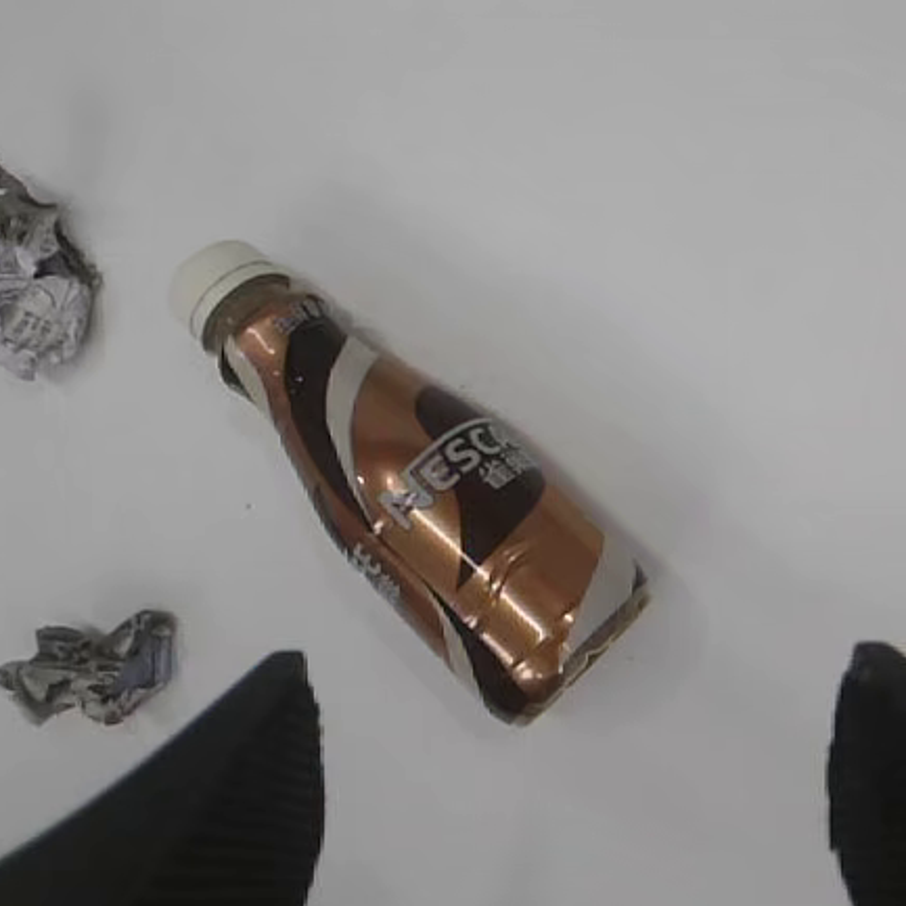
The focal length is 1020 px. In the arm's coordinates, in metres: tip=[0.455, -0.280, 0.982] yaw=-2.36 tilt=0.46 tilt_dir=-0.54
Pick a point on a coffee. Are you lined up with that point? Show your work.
Coffee: at (429, 505)
Spot straight below the gripper: (629, 571)
Gap right in the picture: about -0.051 m
Gap up in the picture: about 0.018 m
Picture right, in the arm's axes = (cos(yaw), sin(yaw)) = (cos(-2.36), sin(-2.36)) = (-0.710, -0.704)
Picture up, in the arm's axes = (-sin(yaw), cos(yaw)) = (0.704, -0.710)
Move = gap right * picture right + gap up * picture up = -0.051 * (-0.710, -0.704) + 0.018 * (0.704, -0.710) = (0.049, 0.023) m
New position = tip + move = (0.455, -0.280) + (0.049, 0.023) = (0.504, -0.257) m
Distance to move = sqrt(0.049^2 + 0.023^2) = 0.054 m
Lined up (within 0.02 m)? 0.054 >= 0.02, so no
